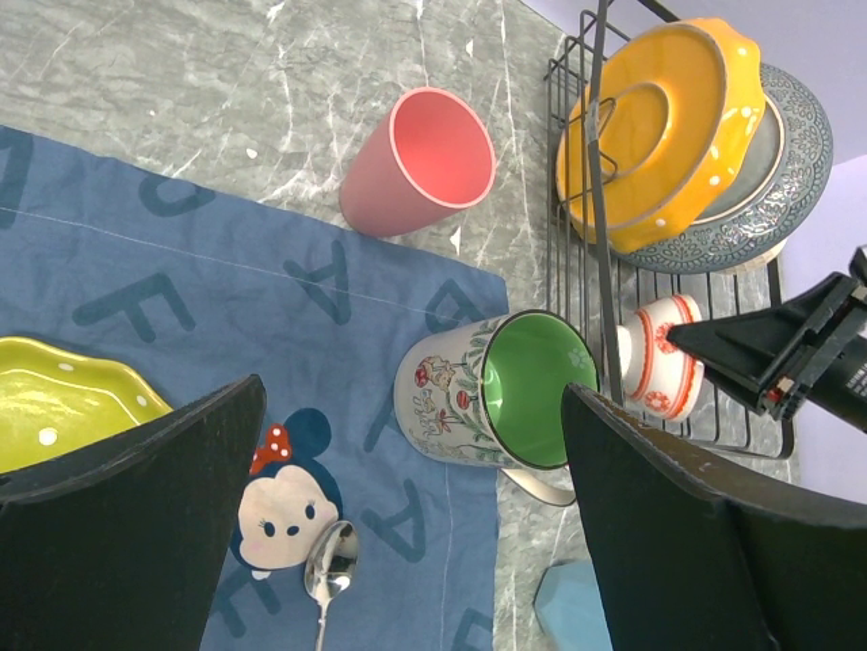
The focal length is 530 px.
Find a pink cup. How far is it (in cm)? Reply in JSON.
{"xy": [423, 168], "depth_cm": 39.2}
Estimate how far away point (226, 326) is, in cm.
33.4
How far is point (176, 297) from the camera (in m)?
0.32
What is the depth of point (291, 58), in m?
0.40
